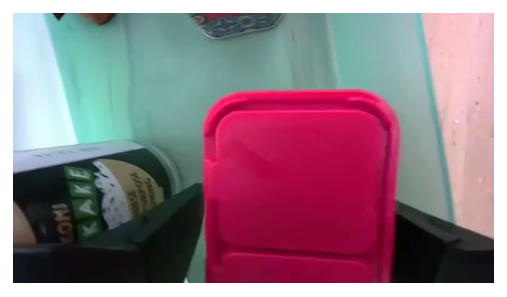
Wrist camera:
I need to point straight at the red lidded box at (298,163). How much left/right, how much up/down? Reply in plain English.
Jog 3 mm right and 27 mm up.
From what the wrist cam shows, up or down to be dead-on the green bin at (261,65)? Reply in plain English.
Up from the camera's view.
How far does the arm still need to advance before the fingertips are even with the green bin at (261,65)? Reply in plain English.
Approximately 48 mm.
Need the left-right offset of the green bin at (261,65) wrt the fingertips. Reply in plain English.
Close to 7 mm left.
